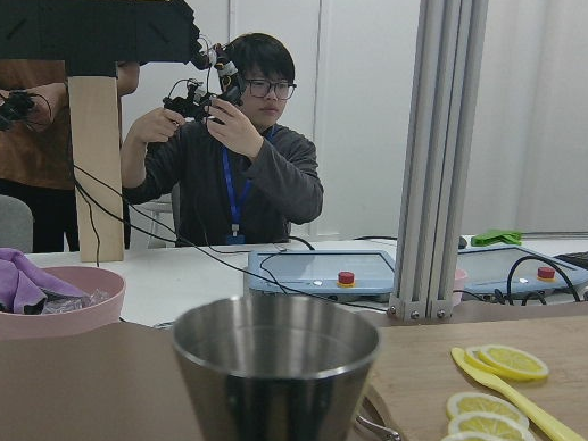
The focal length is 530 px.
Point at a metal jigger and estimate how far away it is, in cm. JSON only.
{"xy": [274, 366], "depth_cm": 16.0}
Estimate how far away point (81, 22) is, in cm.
104.3
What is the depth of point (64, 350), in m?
0.543
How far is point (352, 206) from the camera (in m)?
2.678
